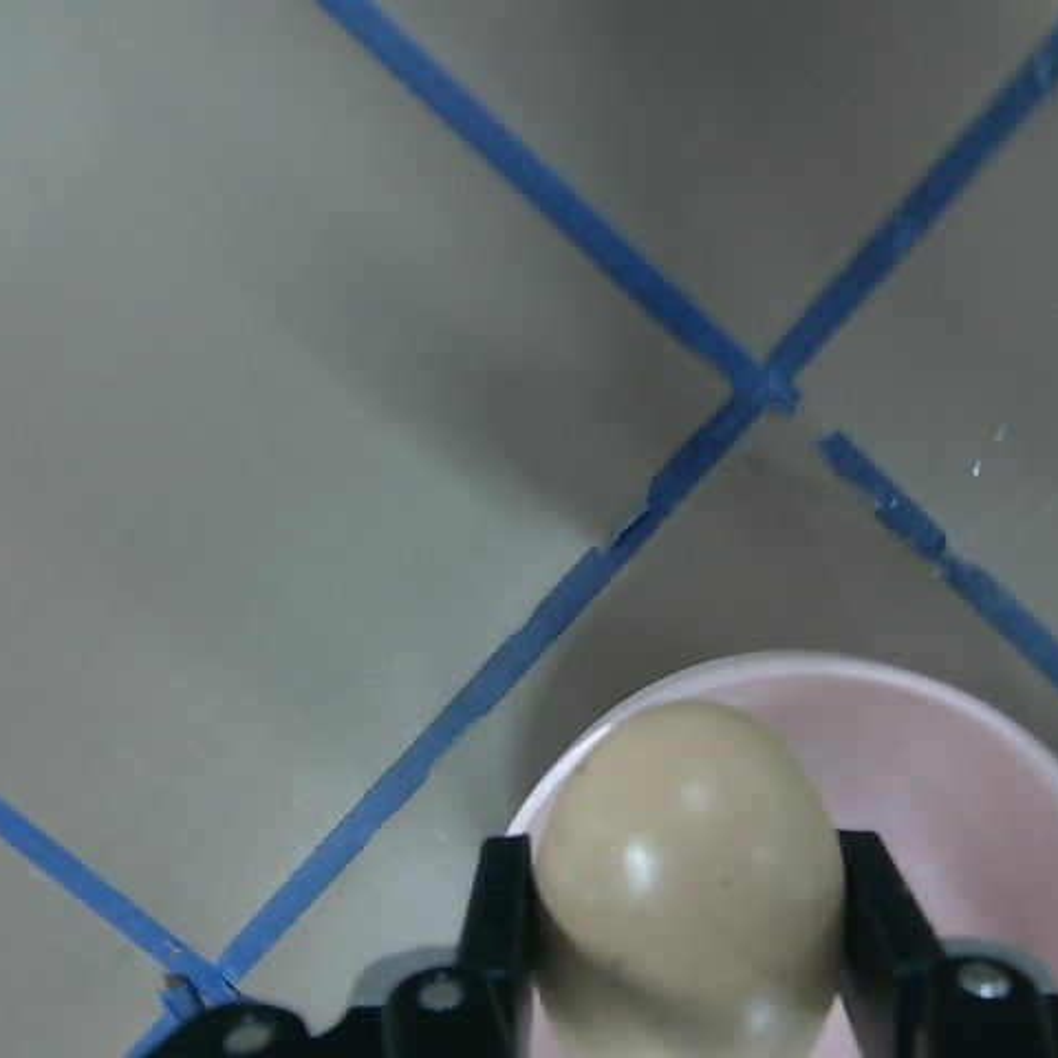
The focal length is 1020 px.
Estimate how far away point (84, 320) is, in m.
0.28
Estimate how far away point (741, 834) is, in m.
0.14
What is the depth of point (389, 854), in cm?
29.4
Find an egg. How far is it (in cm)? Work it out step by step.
Location: (688, 865)
Opposite edges: (536, 879), (843, 879)
Span in the image = 843 − 536 = 307 px
Real span ≈ 4.2 cm
Depth = focal length × real span ÷ span in the image = 1020 × 4.2 ÷ 307 = 14.0 cm
